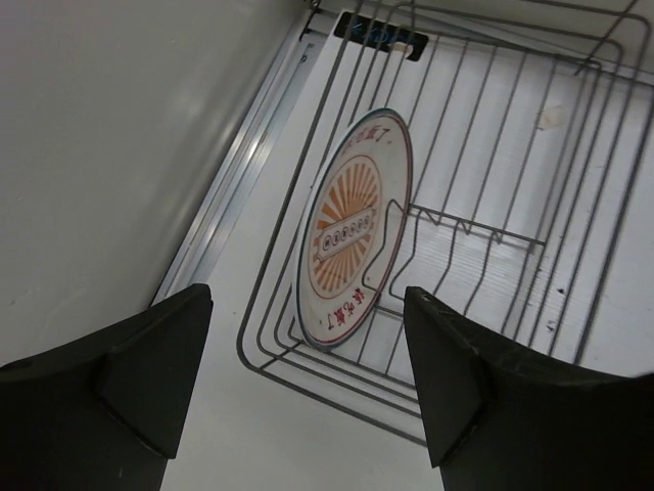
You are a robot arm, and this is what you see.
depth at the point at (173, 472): 45 cm
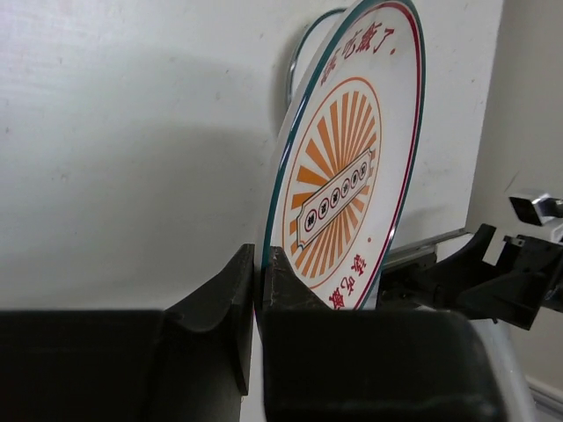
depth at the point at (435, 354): 3 cm
